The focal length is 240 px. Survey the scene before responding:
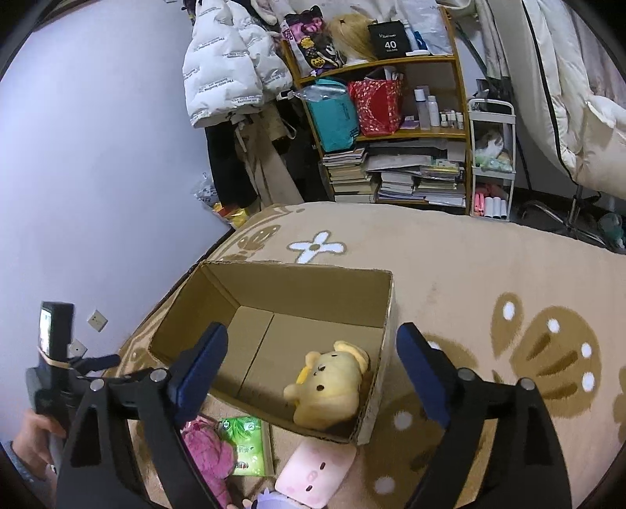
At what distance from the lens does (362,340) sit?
27.3cm

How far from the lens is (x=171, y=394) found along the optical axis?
0.06m

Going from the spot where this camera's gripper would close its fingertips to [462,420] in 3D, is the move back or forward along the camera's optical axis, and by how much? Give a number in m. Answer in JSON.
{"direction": "back", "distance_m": 0.081}

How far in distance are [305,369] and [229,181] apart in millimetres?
1031

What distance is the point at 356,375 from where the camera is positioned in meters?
0.21

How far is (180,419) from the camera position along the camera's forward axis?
0.06 metres

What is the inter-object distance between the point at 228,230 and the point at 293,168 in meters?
0.57

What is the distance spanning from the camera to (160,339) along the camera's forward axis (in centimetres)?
23.8

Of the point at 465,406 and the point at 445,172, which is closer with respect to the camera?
the point at 465,406

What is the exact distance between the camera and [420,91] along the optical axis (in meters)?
0.72

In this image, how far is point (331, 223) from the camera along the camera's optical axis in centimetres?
49.5

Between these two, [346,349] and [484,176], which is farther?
[484,176]

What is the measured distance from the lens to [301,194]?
4.042ft

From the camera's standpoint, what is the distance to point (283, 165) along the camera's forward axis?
1.09 metres

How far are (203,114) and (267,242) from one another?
59.6 centimetres

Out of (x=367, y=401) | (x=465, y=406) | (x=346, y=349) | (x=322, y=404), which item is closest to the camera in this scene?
(x=465, y=406)

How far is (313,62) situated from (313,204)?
70.1 cm

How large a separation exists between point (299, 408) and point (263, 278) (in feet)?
0.50

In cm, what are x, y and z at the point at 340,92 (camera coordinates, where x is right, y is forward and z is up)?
(11.6, 80.3, 67.6)

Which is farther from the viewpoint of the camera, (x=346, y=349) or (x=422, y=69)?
(x=422, y=69)

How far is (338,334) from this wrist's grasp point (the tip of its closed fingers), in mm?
173

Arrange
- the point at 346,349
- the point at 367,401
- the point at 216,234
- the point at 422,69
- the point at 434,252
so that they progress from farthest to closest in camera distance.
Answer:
the point at 216,234, the point at 422,69, the point at 434,252, the point at 346,349, the point at 367,401

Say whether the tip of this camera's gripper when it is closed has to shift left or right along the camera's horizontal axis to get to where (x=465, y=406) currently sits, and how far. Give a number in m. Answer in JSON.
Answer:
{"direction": "right", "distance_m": 0.046}

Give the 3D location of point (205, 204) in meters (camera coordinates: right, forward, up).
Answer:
(-0.602, 1.240, 0.310)

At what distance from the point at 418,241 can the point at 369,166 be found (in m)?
0.76

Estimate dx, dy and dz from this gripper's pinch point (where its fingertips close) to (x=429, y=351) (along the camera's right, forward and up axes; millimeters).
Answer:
(46, -46, 0)

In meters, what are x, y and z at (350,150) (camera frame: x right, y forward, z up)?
(0.173, 1.000, 0.491)
